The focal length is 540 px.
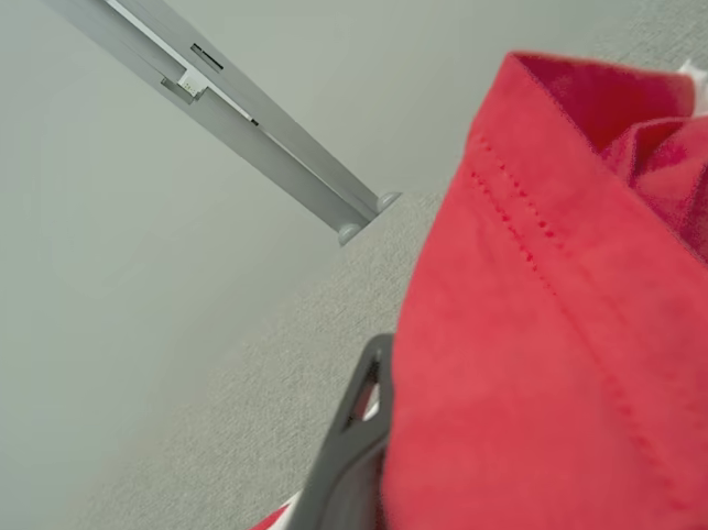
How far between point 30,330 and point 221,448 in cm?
61.2

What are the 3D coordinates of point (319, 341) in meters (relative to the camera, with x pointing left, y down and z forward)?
(0.019, 0.043, 0.305)

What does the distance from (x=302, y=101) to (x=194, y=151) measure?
0.144 meters

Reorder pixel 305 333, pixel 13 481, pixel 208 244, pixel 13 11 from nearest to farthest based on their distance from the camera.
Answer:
pixel 305 333 < pixel 13 11 < pixel 208 244 < pixel 13 481

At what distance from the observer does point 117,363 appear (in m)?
0.832

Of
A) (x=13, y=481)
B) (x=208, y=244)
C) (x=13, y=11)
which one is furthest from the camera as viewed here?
(x=13, y=481)

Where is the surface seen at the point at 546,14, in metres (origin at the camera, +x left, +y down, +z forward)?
(-0.203, -0.263, 0.576)

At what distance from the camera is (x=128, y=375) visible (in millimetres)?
847

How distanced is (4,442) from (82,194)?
524mm

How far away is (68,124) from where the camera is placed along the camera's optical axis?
63.3 cm

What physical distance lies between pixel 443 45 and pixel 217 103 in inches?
10.04

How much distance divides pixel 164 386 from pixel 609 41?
0.788 m

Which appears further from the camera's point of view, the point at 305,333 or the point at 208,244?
the point at 208,244

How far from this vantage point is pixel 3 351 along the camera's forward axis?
31.83 inches

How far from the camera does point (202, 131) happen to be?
64.4 centimetres

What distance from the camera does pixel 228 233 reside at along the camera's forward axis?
72.0cm

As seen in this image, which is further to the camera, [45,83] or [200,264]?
[200,264]

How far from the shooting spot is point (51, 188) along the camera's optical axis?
674 millimetres

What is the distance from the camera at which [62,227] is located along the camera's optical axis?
2.307 ft

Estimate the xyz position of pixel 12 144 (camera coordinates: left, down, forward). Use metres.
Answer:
(0.389, -0.137, 0.642)

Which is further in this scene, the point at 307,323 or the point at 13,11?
the point at 13,11

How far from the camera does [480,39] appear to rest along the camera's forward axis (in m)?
0.587

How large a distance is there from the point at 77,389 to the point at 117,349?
4.60 inches
